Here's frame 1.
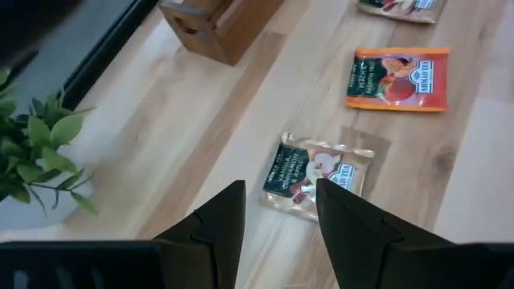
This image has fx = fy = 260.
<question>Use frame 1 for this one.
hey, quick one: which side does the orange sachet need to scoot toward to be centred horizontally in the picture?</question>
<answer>Left.</answer>
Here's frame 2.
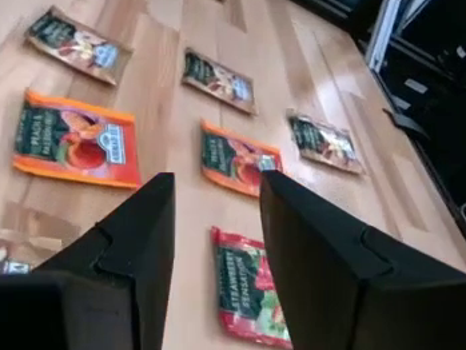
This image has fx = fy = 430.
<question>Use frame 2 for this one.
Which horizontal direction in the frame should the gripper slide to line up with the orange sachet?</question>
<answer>Left.</answer>
